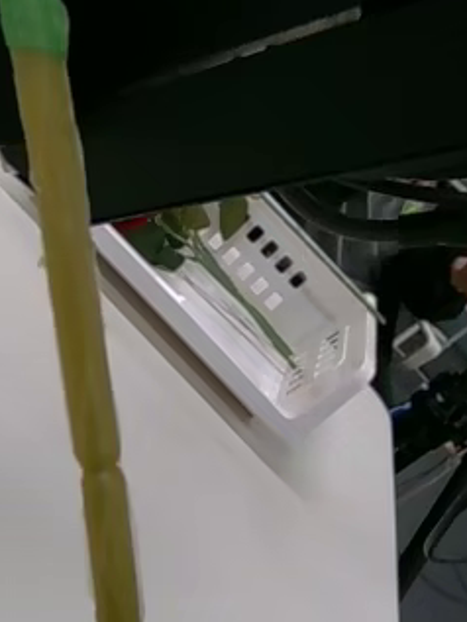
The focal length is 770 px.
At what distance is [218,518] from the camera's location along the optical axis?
586 millimetres

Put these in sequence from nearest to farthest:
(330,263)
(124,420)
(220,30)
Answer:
(220,30), (124,420), (330,263)

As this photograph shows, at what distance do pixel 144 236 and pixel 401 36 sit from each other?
28.67 inches

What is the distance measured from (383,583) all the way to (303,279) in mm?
362

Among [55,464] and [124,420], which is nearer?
[55,464]

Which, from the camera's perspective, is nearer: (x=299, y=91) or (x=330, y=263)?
(x=299, y=91)

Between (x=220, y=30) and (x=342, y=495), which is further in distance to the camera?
(x=342, y=495)

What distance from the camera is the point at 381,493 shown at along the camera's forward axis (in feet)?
2.912

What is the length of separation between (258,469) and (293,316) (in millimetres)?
294

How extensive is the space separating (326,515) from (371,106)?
0.678 m

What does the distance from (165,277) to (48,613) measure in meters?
0.453

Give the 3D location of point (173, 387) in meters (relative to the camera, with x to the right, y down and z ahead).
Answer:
(-0.053, 0.067, 0.672)

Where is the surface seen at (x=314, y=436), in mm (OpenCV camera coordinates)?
(86, 136, 845)

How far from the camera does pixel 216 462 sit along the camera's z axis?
0.642m

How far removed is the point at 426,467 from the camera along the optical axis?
4.325ft

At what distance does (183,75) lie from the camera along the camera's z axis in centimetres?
9.7

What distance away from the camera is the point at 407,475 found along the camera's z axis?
1.322 metres

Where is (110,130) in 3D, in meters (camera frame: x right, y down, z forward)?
(-0.017, -0.025, 0.104)

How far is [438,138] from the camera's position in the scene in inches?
3.71

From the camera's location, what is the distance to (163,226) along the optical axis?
821mm

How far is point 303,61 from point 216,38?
11 millimetres

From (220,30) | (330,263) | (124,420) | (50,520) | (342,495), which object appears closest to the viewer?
(220,30)

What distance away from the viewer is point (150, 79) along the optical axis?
3.83 inches
